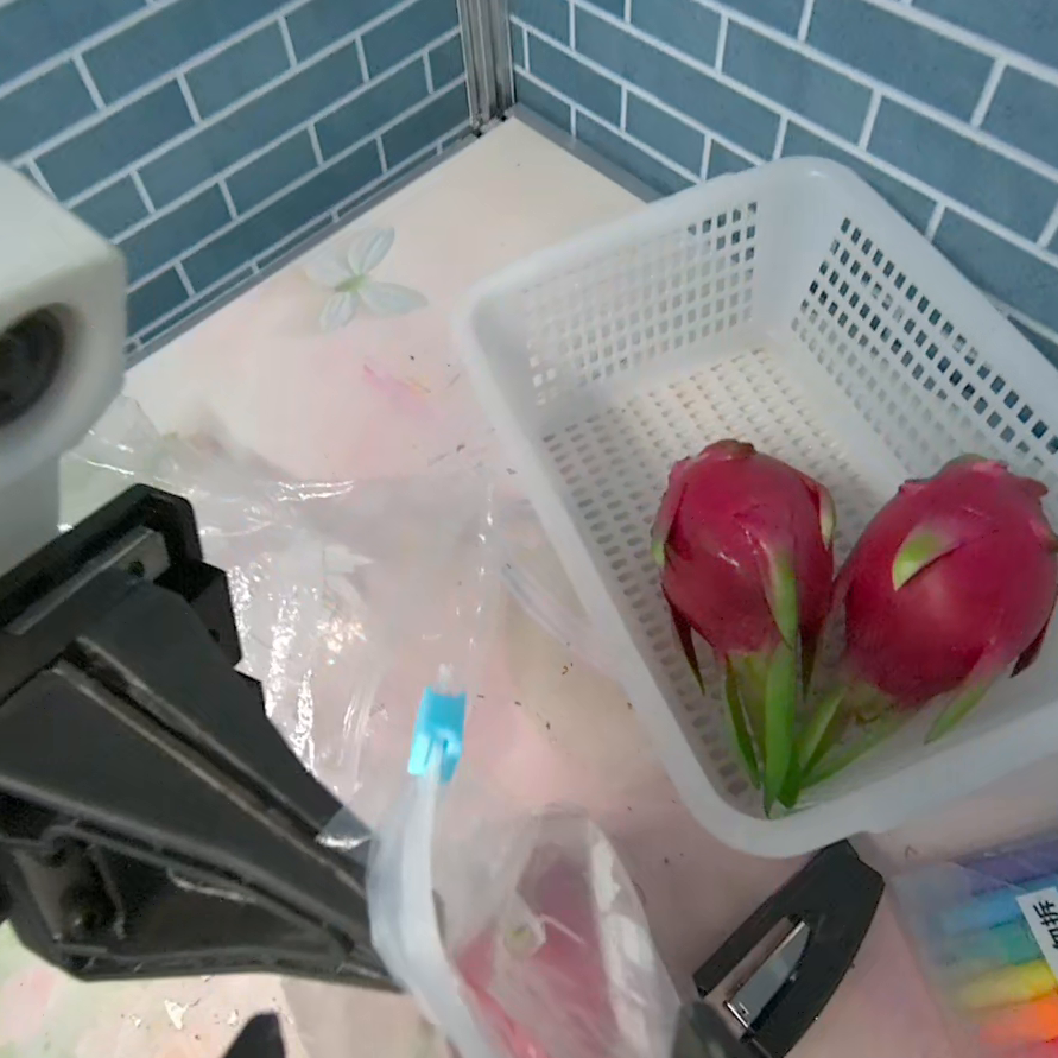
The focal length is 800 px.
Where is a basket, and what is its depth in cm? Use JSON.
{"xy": [760, 312], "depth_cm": 56.0}
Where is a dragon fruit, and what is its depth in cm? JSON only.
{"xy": [745, 525], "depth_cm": 40.1}
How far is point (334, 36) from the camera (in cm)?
63.9
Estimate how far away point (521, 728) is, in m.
0.469
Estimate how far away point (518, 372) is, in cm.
51.6
